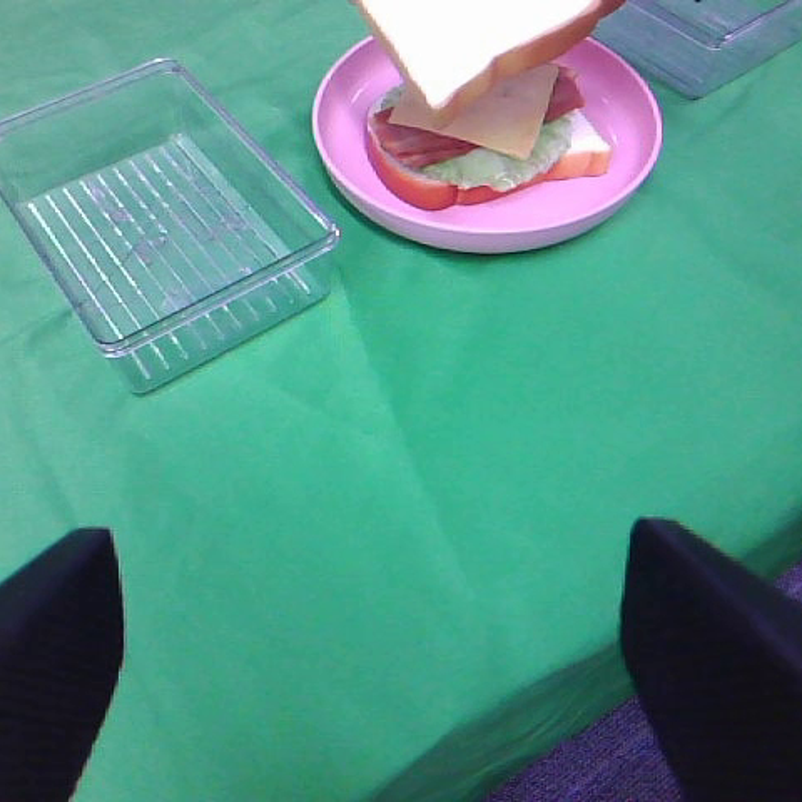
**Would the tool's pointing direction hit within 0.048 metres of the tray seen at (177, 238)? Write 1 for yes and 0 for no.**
0

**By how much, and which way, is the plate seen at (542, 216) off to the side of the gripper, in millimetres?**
right 108 millimetres

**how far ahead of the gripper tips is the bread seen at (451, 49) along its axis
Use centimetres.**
about 32.6 centimetres

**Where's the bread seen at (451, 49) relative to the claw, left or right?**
right

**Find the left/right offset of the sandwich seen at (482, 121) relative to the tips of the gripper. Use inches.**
right 2.9 inches

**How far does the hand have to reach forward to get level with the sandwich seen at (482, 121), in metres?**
about 0.407 metres

